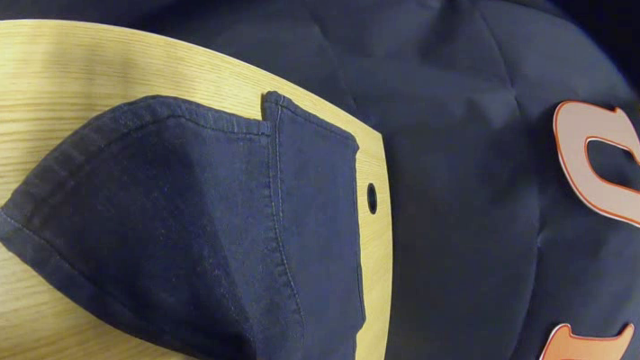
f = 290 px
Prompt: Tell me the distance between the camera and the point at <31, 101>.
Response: 82 millimeters.

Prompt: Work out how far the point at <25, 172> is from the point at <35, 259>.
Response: 45 millimeters.

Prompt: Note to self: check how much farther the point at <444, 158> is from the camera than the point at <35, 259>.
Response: 559 millimeters.

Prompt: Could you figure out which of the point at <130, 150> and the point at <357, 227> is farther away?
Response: The point at <357, 227>.

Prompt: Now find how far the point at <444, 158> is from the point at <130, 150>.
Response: 639 millimeters.

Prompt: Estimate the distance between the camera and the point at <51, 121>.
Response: 91 millimeters.

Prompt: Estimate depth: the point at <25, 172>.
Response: 75 millimeters.

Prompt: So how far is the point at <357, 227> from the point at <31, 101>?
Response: 398 millimeters.

